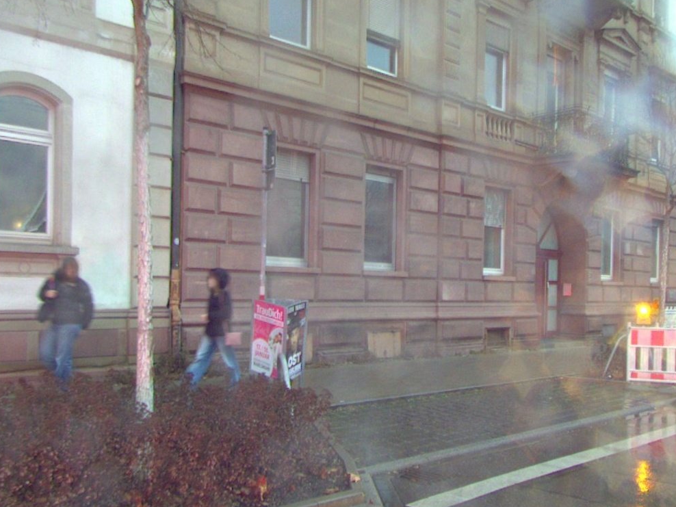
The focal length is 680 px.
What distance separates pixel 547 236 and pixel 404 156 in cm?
659

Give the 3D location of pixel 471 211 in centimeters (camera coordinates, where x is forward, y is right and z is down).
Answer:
(1466, 281, -84)

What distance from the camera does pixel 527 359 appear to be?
13.6 metres

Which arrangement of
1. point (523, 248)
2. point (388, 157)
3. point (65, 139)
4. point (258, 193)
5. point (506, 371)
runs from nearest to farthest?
point (65, 139), point (258, 193), point (506, 371), point (388, 157), point (523, 248)

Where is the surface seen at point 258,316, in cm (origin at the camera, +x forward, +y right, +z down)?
(804, -95, 72)

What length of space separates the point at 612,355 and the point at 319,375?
5.62 m

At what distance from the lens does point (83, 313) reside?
811cm

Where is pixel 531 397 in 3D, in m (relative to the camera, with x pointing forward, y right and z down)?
(9.68, 2.73, 1.97)

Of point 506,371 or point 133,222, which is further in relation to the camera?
point 506,371

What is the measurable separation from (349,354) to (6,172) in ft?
20.6

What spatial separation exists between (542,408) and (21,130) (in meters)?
7.74

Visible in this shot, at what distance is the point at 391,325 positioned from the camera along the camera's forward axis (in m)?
13.0

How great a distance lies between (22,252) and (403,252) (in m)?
7.25

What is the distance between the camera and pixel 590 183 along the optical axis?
18.1 meters

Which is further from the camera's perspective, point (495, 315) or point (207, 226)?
point (495, 315)

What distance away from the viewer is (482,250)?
14.9 metres

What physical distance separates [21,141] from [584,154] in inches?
470

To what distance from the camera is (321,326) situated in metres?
11.8

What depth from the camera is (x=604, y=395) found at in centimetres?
1032

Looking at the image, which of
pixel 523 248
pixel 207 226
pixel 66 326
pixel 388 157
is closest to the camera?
pixel 66 326

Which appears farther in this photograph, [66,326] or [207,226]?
[207,226]

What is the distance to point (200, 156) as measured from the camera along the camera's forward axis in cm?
1022

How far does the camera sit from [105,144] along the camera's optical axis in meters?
9.28
